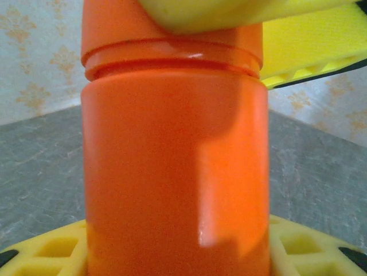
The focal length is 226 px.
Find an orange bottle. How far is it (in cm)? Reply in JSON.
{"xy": [175, 167], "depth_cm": 4.9}
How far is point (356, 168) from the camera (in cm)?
41.3
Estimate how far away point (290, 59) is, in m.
0.075
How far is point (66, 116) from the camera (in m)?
0.454
